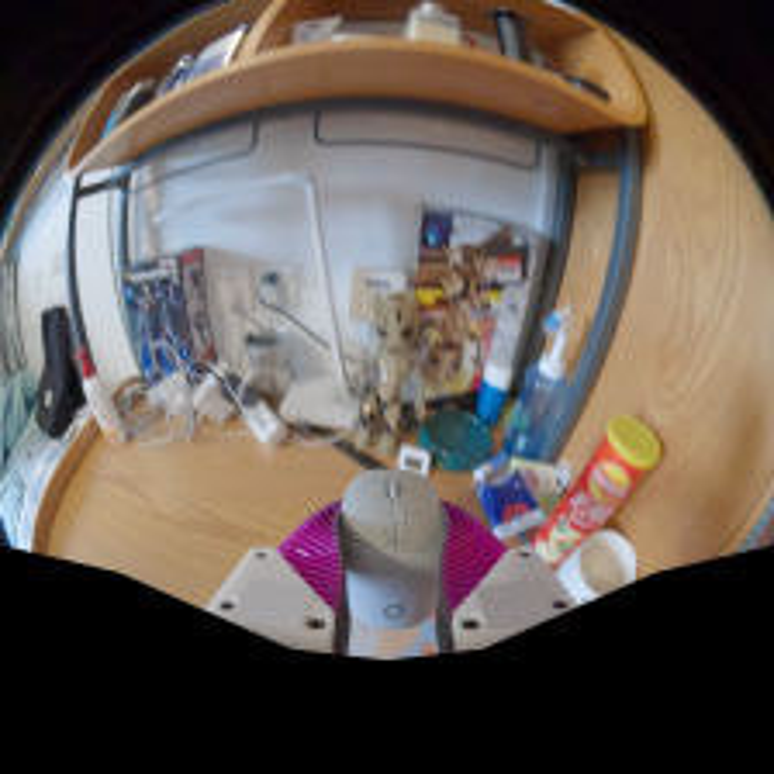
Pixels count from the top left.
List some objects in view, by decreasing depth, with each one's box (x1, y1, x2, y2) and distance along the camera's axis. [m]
white desk lamp: [152, 169, 359, 428]; 0.539 m
blue bottle with white cap: [477, 363, 511, 425]; 0.485 m
teal round container: [418, 411, 491, 470]; 0.481 m
white power strip: [225, 373, 287, 446]; 0.466 m
beige figurine: [466, 252, 498, 311]; 0.421 m
beige figurine: [356, 294, 425, 456]; 0.415 m
blue spray bottle: [504, 308, 570, 460]; 0.393 m
blue snack packet: [477, 466, 546, 539]; 0.378 m
white cup: [556, 529, 636, 605]; 0.253 m
red chips canister: [532, 415, 660, 570]; 0.200 m

